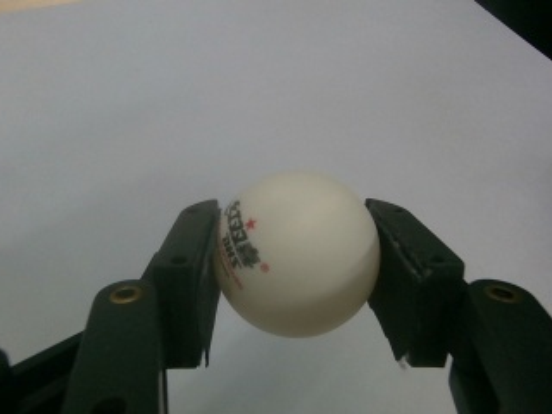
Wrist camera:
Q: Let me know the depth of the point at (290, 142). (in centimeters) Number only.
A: 26.3
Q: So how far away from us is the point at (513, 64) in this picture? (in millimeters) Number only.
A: 417
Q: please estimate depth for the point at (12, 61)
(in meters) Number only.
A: 0.227
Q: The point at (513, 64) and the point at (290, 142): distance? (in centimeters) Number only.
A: 31.1
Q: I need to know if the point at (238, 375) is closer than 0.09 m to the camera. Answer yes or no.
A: no
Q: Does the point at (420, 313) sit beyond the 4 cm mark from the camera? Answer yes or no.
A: yes
